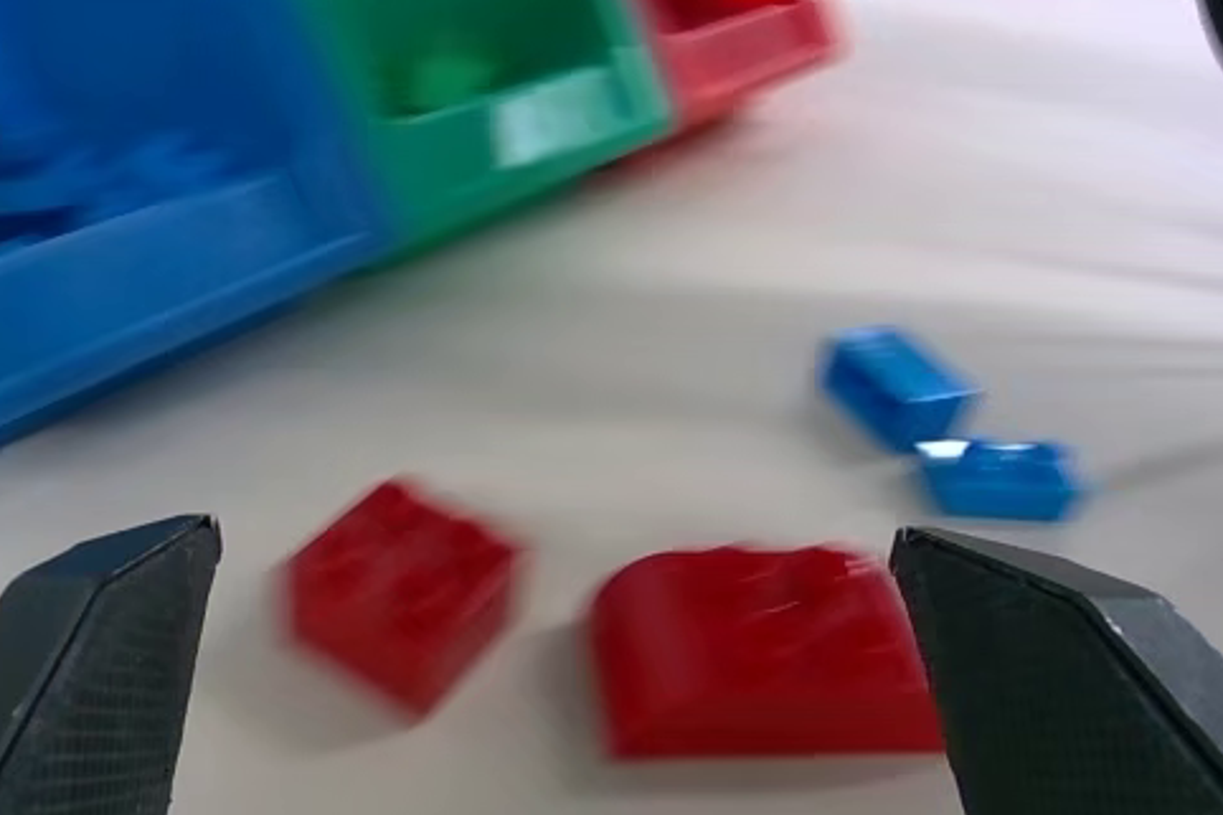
Operator: Longest side of the small blue block at x=886, y=382 — how long? Answer in inches.
Robot: 1.4 inches
Operator: Along the viewing direction, how far away is the red block at x=729, y=653? Answer in inches.
Robot: 6.1 inches
Operator: Give me the range from the camera to the small blue block at x=886, y=382. Answer in inches.
Robot: 9.2 inches
Operator: how far between the red block at x=729, y=653 and the small blue block at x=886, y=382
Answer in inches.
Robot: 4.3 inches
